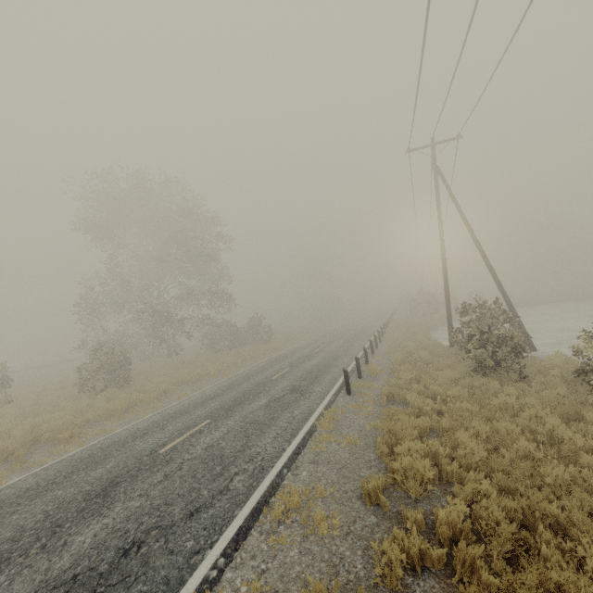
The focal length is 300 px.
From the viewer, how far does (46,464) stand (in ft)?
28.9

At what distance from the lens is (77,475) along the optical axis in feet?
24.9

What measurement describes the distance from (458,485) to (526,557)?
2033 millimetres

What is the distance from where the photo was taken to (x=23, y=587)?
14.1 feet

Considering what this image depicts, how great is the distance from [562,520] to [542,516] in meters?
0.24

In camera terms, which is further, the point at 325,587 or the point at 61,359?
the point at 61,359

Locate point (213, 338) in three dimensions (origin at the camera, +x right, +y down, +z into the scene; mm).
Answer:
(-8351, 4246, 29859)

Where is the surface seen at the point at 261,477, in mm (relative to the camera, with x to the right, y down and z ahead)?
(-759, 3957, 6477)

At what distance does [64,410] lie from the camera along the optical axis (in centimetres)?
1518

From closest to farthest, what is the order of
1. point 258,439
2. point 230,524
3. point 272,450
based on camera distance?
point 230,524 → point 272,450 → point 258,439

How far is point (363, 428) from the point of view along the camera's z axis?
859 cm

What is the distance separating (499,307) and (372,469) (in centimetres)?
1001

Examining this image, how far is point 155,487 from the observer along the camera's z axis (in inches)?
255

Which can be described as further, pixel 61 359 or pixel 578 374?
pixel 61 359

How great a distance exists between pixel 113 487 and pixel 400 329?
2532 cm

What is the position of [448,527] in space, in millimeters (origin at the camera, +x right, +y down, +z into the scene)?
(2299, 3487, 4473)

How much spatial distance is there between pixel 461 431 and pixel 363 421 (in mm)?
3066

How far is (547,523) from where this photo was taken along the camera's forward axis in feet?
14.9

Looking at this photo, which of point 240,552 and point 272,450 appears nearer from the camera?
point 240,552

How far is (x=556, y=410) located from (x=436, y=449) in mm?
3670

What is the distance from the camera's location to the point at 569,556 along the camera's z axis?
4047 mm

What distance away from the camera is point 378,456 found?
6758 mm

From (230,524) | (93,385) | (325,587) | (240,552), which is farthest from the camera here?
(93,385)
